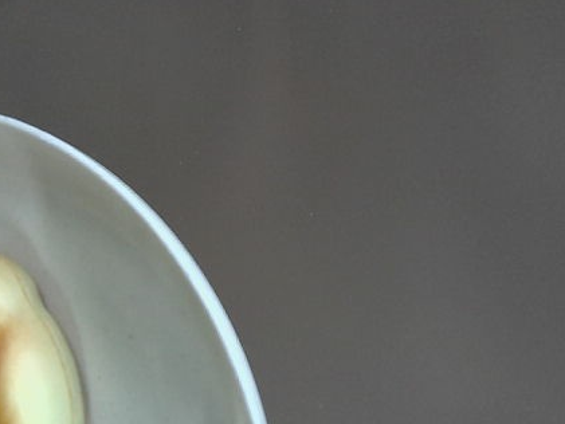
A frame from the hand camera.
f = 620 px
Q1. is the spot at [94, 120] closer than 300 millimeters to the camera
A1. No.

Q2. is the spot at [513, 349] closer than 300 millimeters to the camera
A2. No.

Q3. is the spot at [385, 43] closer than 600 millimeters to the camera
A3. Yes.

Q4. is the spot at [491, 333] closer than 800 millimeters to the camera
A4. Yes.

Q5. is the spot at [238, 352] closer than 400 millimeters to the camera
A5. Yes.

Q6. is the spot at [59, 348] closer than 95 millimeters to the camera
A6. No.

